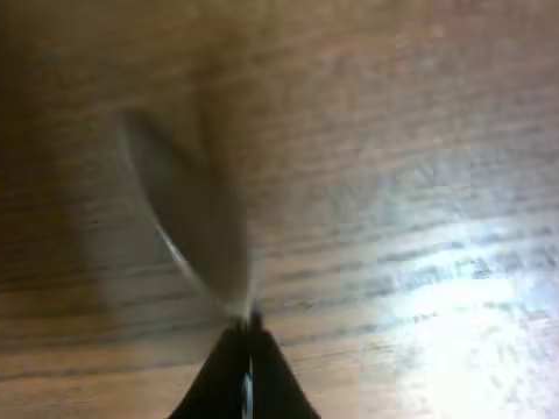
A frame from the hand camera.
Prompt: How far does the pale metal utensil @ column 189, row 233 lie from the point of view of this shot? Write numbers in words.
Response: Nine centimetres

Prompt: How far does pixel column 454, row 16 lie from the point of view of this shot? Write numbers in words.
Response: Seven centimetres

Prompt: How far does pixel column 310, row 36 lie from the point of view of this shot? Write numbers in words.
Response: Seven centimetres

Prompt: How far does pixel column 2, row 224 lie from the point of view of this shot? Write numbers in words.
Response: Eight centimetres

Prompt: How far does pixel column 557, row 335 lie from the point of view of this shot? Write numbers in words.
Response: Ten centimetres

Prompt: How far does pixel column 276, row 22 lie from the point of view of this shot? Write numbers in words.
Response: Seven centimetres

